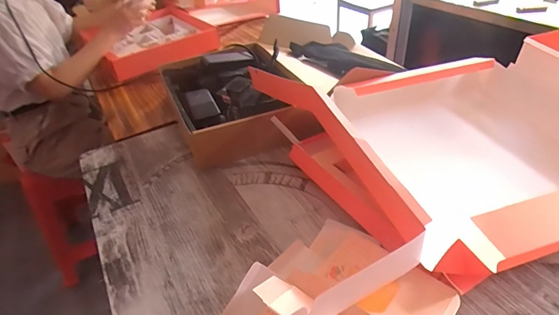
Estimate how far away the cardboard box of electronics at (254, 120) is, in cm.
82.1
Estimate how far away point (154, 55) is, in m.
1.17
